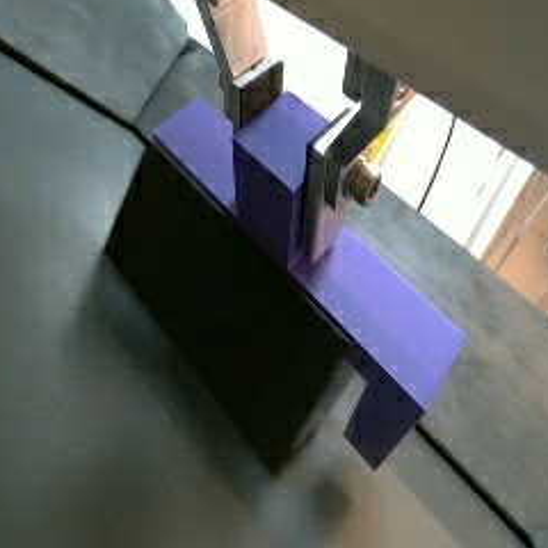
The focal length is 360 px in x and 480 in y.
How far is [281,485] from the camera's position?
0.135m

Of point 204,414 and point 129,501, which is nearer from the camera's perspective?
point 129,501

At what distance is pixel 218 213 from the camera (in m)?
0.153

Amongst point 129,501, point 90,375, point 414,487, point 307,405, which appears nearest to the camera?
point 129,501

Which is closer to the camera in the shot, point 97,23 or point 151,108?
point 97,23

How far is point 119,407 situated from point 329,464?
0.344 feet

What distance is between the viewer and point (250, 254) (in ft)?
0.479

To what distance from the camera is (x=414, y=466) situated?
252mm

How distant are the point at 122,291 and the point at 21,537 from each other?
0.334 feet

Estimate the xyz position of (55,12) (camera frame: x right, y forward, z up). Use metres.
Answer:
(-0.240, 0.383, 0.216)

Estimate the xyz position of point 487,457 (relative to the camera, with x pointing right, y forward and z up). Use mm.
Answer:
(187, 316, -121)

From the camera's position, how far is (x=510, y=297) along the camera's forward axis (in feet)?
1.332

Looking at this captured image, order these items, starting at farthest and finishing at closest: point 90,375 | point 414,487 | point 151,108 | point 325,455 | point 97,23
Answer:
point 151,108 > point 97,23 > point 414,487 > point 325,455 > point 90,375

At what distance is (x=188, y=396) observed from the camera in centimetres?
13.7

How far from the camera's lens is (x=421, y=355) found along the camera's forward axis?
0.132 meters

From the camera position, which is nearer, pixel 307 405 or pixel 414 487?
pixel 307 405

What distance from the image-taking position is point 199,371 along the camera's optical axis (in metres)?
0.153

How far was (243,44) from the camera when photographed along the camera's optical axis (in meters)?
0.124

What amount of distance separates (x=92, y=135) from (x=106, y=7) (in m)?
0.201

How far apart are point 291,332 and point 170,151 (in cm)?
9.2

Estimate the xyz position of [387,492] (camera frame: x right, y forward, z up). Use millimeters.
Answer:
(60, 192, -88)

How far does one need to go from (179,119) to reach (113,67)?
34.4 cm

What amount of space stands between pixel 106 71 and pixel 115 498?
462 mm
